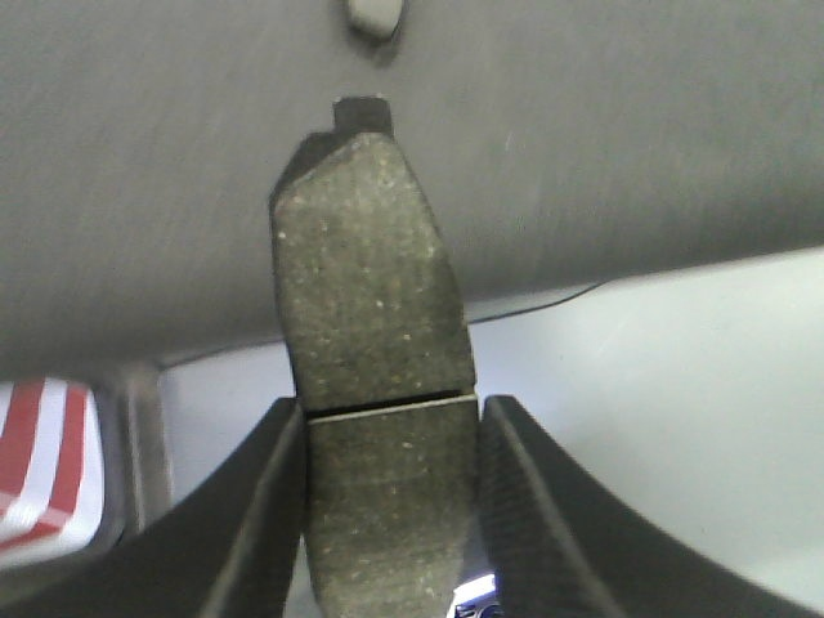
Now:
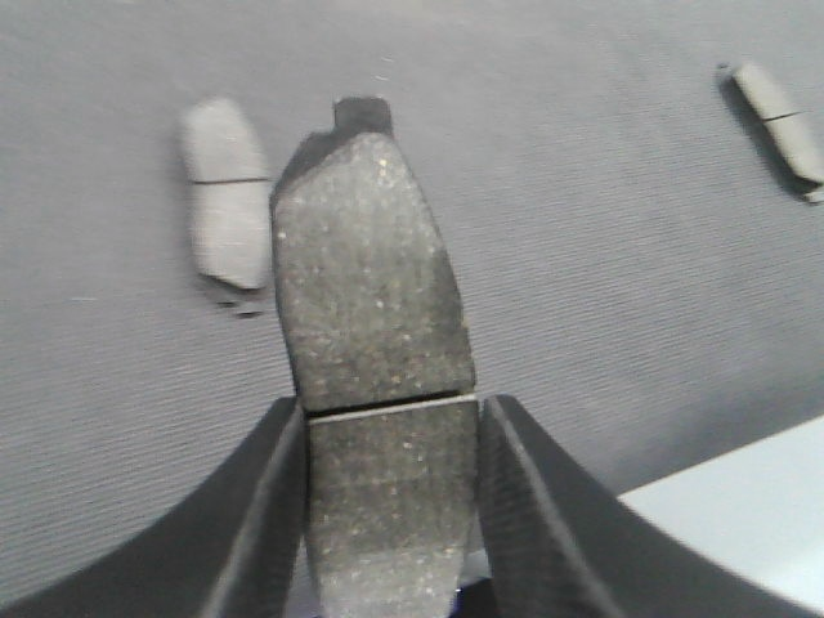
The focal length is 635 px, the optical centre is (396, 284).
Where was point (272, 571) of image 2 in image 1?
on the gripper
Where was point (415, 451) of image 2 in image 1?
moved
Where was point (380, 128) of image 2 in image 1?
moved
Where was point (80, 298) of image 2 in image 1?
[258, 38]
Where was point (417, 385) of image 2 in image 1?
moved
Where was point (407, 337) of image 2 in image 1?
moved
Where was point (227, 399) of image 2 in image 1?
hidden
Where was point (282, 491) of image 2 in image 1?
on the gripper
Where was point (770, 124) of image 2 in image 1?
out of view
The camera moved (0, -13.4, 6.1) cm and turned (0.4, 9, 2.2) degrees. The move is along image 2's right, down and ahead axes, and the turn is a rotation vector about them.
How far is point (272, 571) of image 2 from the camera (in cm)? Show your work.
In image 1: it moves with the camera, so can't triangulate
Depth by eye ≈ 8.7 cm
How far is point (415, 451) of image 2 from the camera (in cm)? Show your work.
In image 1: it moved, so can't triangulate
Depth by eye ≈ 11.8 cm
